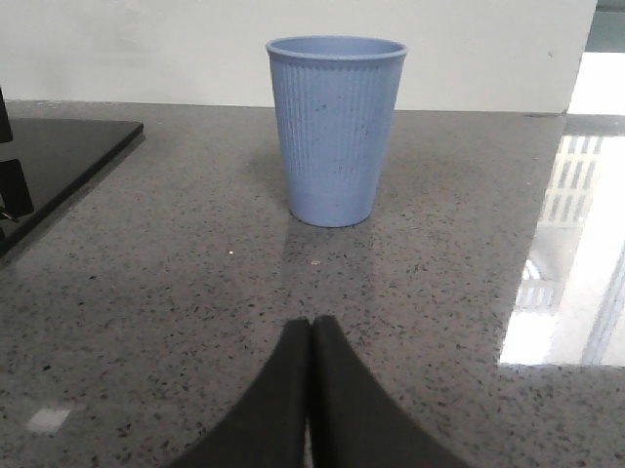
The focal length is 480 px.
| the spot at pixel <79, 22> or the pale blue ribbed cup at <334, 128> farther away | the spot at pixel <79, 22> |
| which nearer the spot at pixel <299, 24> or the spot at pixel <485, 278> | the spot at pixel <485, 278> |
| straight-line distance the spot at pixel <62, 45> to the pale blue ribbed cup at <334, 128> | 42.2 cm |
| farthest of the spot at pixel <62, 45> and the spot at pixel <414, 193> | the spot at pixel <62, 45> |
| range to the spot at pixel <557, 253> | 28.7 cm |
